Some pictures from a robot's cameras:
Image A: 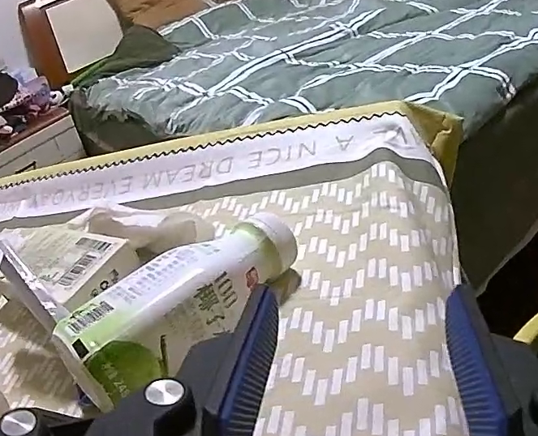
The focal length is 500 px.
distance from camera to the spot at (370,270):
0.30 meters.
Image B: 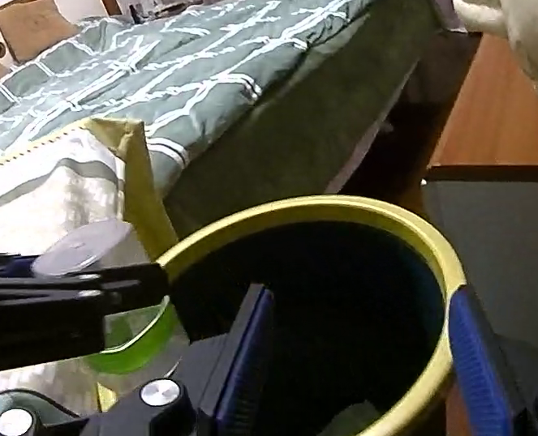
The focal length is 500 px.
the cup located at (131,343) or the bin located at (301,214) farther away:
The bin.
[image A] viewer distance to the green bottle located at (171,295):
0.25 meters.
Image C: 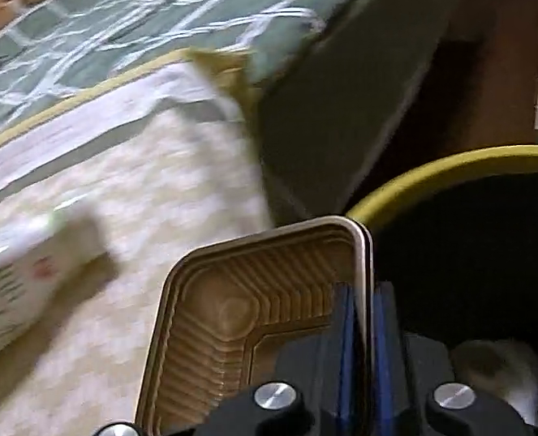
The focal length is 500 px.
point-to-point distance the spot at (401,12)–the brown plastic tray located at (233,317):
1.32 meters.
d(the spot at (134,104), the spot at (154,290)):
0.21 meters.
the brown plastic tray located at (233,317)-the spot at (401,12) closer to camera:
The brown plastic tray located at (233,317).
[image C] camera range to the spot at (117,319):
0.24 meters.
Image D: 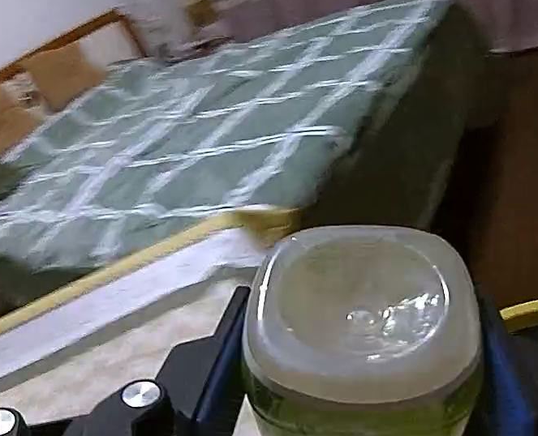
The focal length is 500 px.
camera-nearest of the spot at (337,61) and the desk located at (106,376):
The desk located at (106,376).
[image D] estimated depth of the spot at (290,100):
1.35 meters.
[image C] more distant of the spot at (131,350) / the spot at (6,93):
The spot at (6,93).
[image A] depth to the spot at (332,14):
1.94 meters.
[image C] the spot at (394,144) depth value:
1.55 meters.
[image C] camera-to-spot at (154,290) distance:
0.25 meters.
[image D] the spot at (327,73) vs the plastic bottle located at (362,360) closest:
The plastic bottle located at (362,360).
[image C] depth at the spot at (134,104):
0.41 meters.
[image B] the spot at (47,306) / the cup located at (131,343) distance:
0.08 meters.
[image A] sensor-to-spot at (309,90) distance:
1.13 meters.
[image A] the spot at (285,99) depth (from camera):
1.11 meters.
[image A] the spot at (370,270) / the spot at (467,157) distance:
0.63 meters.
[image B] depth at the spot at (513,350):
0.09 meters.
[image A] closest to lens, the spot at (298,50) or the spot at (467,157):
The spot at (467,157).
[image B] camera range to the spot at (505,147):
0.58 meters.
